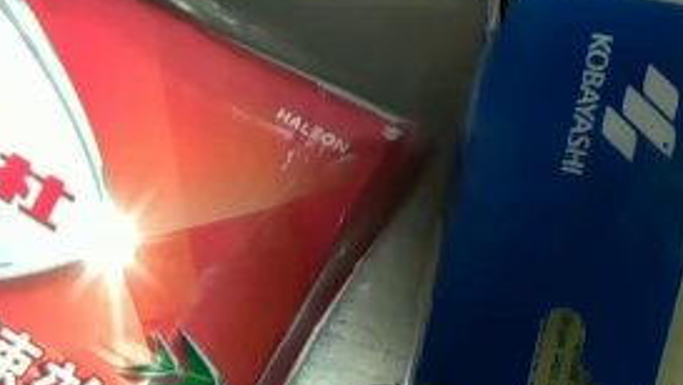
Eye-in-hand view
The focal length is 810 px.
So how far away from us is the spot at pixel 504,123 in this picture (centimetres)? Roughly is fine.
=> 10
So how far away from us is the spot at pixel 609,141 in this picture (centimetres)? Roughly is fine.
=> 10
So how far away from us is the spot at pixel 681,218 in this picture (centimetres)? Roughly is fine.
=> 9
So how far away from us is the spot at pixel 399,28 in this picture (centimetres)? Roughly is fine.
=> 13
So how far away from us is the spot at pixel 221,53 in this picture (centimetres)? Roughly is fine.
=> 10
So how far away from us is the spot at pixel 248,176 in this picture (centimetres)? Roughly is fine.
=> 10
